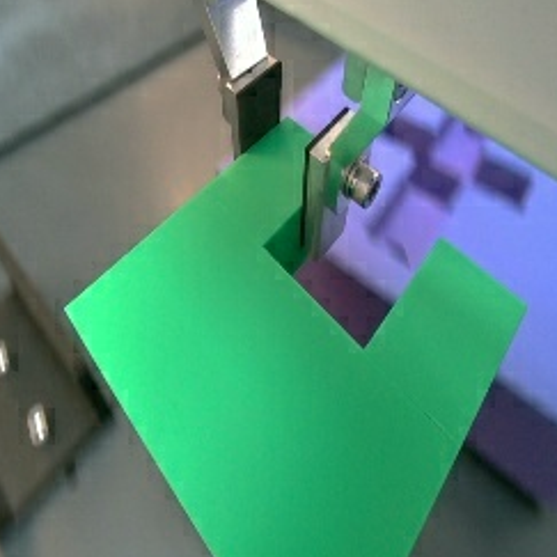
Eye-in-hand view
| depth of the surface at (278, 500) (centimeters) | 9 |
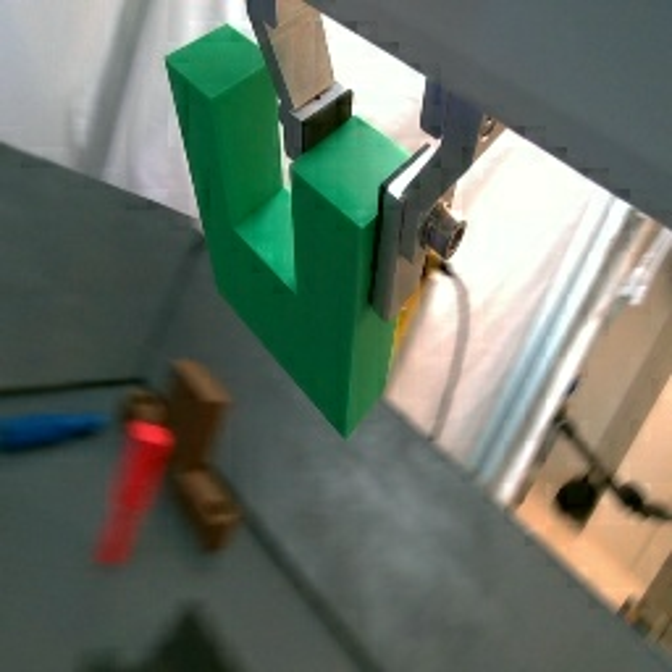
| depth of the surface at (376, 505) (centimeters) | 49 |
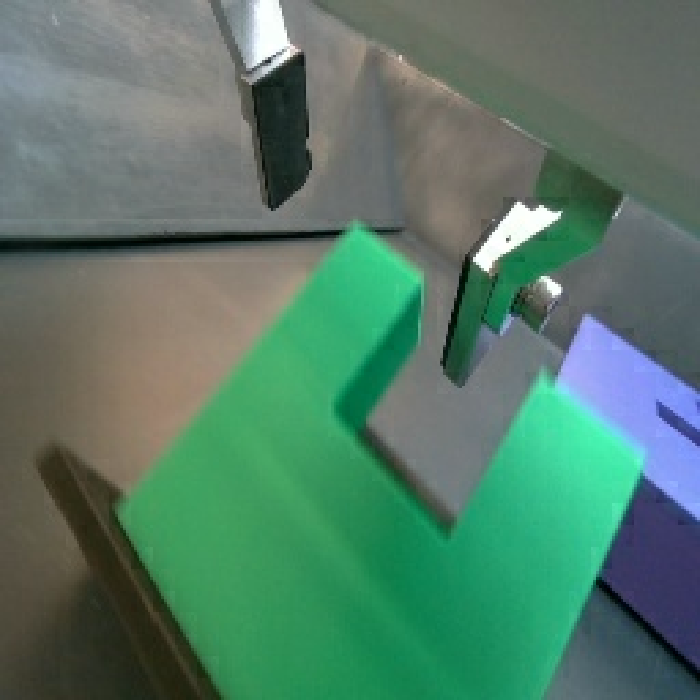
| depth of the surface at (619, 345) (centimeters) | 38 |
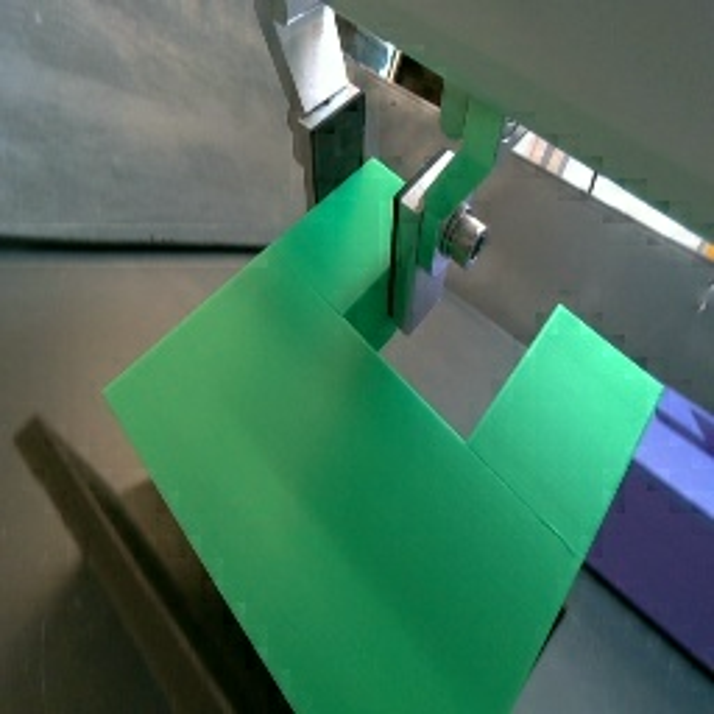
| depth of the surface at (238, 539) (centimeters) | 9 |
